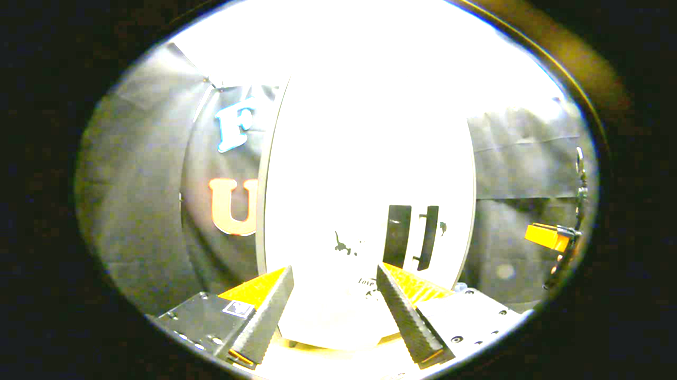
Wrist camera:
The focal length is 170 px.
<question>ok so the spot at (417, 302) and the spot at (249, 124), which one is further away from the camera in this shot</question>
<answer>The spot at (249, 124).</answer>
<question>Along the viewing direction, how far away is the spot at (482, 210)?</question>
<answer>That's 80 centimeters.</answer>
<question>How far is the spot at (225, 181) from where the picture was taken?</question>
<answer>That's 74 centimeters.</answer>
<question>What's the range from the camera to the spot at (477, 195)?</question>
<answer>Looks like 84 centimeters.</answer>
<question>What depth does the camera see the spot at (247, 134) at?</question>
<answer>78 centimeters.</answer>
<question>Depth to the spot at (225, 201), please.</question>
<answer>74 centimeters from the camera.</answer>
